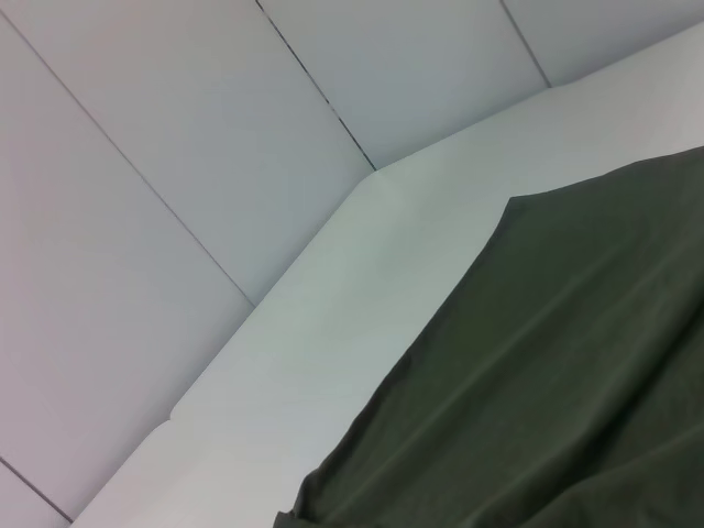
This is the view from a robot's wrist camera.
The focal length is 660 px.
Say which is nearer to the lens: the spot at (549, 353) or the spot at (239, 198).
the spot at (549, 353)
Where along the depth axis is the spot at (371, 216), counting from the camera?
1027 mm
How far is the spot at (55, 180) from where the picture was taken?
882 mm
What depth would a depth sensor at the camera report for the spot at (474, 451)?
438 mm
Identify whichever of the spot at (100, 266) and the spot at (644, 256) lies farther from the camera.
the spot at (100, 266)
